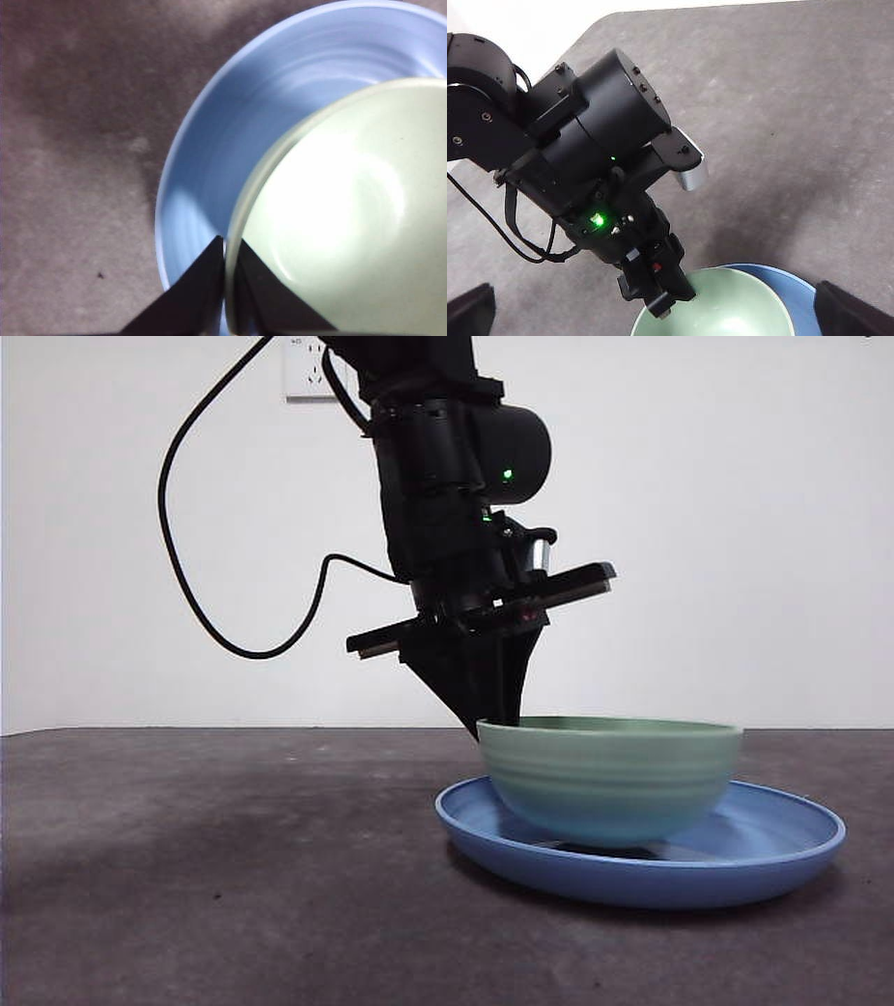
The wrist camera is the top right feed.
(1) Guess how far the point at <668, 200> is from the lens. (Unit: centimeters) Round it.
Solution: about 55 centimeters
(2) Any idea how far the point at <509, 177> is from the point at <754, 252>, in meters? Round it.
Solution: about 0.27 meters
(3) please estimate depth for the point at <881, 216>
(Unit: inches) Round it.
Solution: about 17 inches
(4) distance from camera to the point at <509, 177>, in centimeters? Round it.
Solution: about 27 centimeters
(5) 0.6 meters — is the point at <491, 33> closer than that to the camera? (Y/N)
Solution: N
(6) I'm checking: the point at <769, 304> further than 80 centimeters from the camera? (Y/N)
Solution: N
